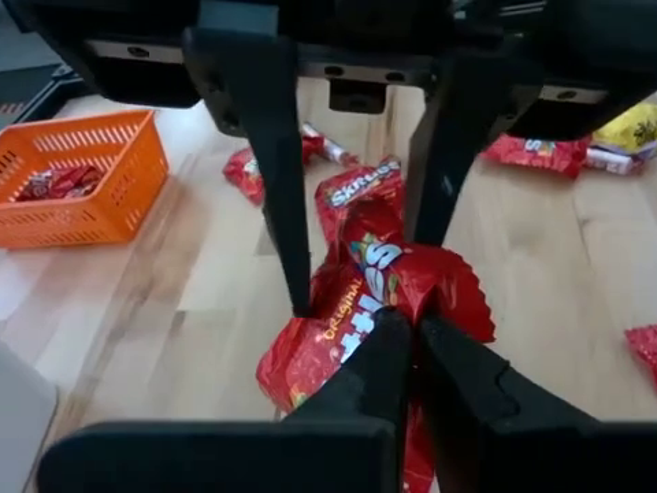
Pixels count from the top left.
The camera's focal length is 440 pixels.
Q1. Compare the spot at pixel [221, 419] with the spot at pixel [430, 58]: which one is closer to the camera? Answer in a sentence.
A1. Comparing the spot at pixel [221, 419] with the spot at pixel [430, 58], the nearer to the camera is the spot at pixel [430, 58].

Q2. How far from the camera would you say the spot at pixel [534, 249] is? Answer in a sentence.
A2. By my estimate, the spot at pixel [534, 249] is 26.4 cm from the camera.

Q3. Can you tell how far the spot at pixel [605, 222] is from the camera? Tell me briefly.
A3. The spot at pixel [605, 222] sits 26.3 cm from the camera.

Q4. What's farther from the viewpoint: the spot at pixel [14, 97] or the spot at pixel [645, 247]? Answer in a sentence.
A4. Seen from the camera, of the spot at pixel [14, 97] and the spot at pixel [645, 247] the further one is the spot at pixel [14, 97].

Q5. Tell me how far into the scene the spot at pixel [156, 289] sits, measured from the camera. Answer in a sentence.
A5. Seen from the camera, the spot at pixel [156, 289] lies at a depth of 32.4 cm.

